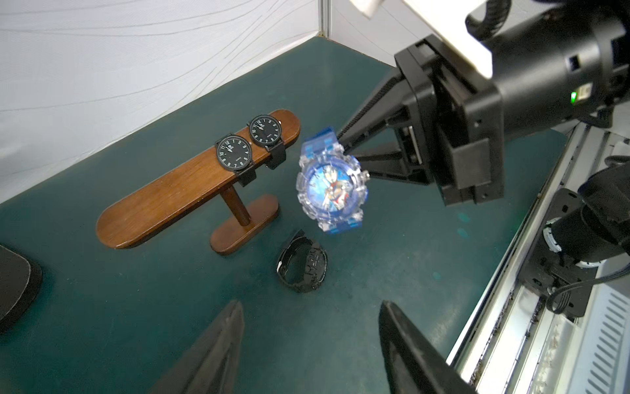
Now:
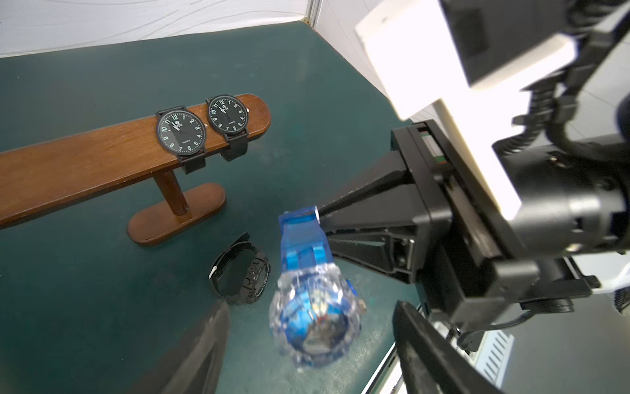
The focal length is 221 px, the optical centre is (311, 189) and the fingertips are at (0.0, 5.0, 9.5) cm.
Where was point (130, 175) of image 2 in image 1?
[205, 193]
